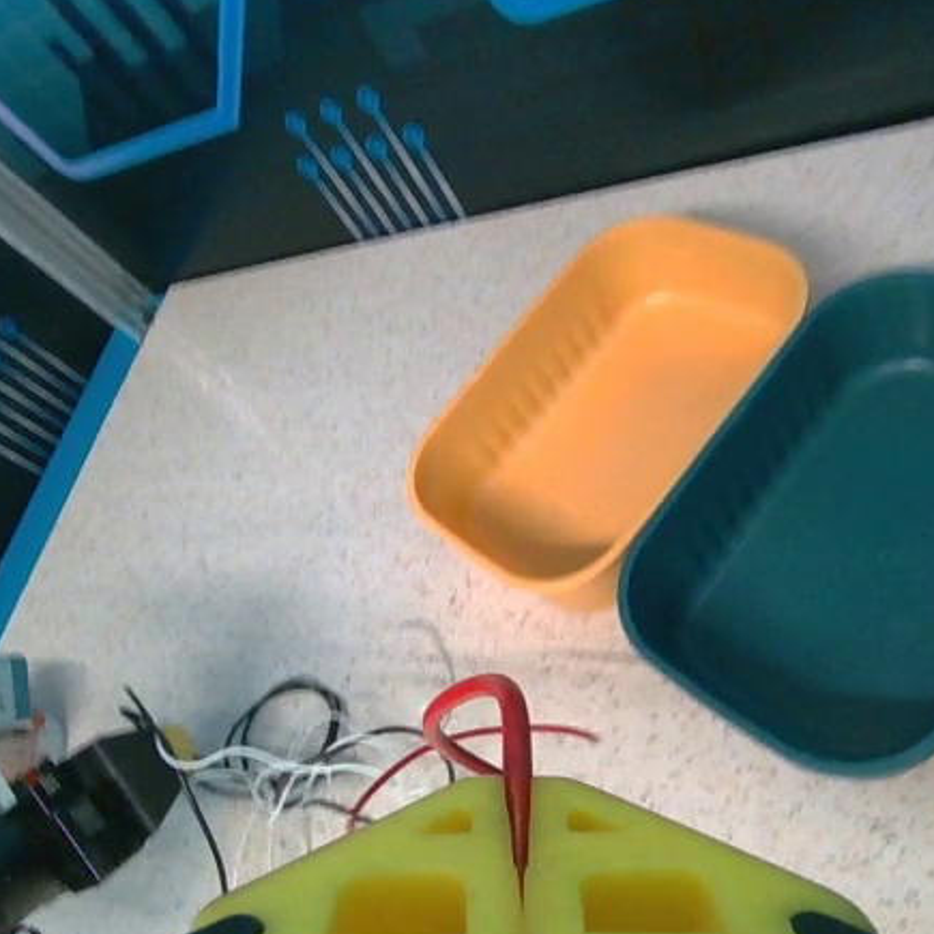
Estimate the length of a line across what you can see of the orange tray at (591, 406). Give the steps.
Actual size ≈ 24.4 cm
Edges: (488, 565), (714, 225)
Apparent size = √((714 − 488)² + (565 − 225)²) = 408 px
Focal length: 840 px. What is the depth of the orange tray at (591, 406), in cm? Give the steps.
Distance = focal length × actual size ÷ apparent size = 840 × 24.4 ÷ 408 = 50.2 cm
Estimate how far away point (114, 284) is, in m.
0.895
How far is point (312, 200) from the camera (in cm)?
74.3
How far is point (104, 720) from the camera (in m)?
0.623
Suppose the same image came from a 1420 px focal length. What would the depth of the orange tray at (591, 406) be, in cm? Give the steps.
Distance = focal length × actual size ÷ apparent size = 1420 × 24.4 ÷ 408 = 84.9 cm
